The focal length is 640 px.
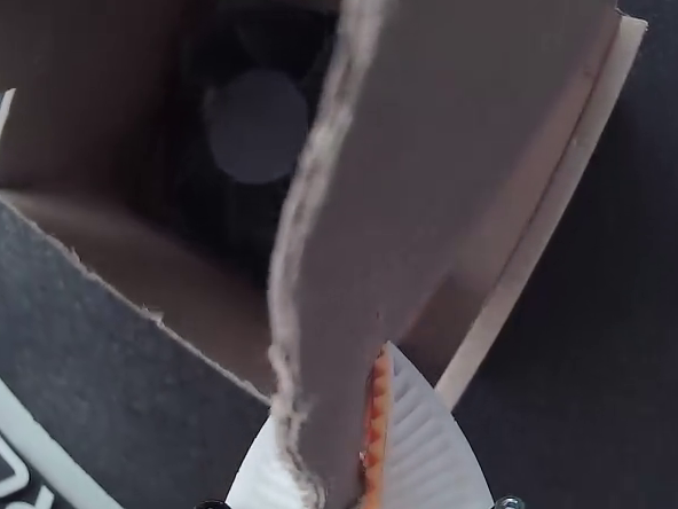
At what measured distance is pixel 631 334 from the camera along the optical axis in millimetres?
204

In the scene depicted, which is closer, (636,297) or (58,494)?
(636,297)

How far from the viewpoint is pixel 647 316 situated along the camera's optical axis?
7.92 inches

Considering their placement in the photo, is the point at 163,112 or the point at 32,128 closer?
the point at 32,128

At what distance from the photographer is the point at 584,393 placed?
0.211 meters

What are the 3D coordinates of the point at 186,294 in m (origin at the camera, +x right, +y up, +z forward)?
(-0.048, -0.012, 0.193)

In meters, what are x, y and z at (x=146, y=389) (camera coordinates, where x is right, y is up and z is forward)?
(-0.091, -0.063, 0.278)

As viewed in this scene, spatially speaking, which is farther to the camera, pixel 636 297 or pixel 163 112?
pixel 163 112

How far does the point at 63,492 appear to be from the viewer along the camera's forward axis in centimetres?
32.0

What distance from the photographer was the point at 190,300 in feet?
0.624

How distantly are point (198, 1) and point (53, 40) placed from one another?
73mm

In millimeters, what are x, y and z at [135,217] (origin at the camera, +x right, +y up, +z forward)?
(-78, 15, 231)

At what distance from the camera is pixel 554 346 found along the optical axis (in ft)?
0.702

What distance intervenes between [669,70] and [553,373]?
0.397ft

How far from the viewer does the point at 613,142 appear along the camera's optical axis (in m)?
0.202

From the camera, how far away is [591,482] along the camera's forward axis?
21.1 cm

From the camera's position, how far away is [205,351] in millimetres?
165

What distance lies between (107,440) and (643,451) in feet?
0.827

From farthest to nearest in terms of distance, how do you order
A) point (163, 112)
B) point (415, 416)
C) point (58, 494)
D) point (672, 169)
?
point (58, 494) → point (163, 112) → point (672, 169) → point (415, 416)

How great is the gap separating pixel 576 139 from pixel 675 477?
0.155 metres

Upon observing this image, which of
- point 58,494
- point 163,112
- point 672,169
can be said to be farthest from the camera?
point 58,494

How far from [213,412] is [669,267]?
0.646ft

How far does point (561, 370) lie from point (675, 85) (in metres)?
0.115
